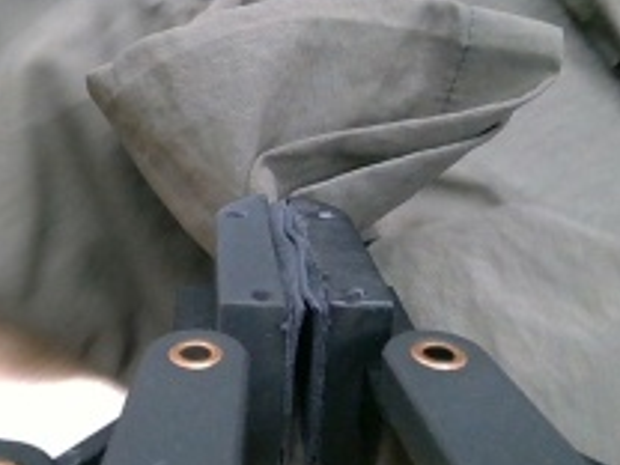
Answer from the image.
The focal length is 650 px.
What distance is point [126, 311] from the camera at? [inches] Roughly 6.8 inches from the viewpoint.
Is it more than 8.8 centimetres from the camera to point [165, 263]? yes
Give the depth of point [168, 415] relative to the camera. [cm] It's roughly 6.1 centimetres from the lens.
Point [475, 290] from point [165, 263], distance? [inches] Best guess: 3.6 inches.
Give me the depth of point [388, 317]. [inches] 3.1 inches from the camera.
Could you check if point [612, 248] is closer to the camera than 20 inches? yes
